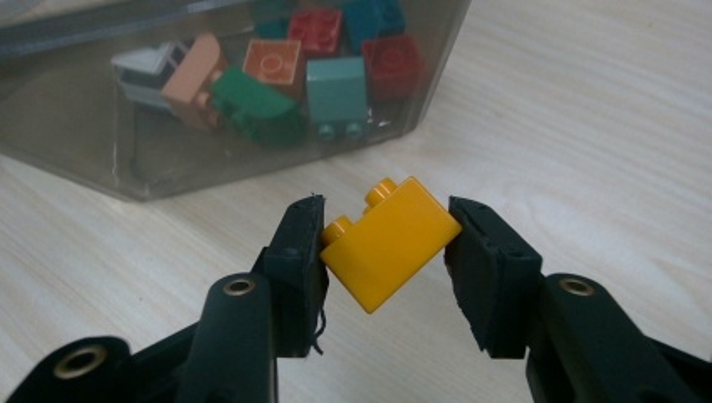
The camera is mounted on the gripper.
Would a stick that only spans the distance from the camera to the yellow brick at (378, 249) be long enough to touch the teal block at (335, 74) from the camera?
No.

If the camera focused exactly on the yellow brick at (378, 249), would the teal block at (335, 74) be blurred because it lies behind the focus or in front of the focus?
Behind the focus.

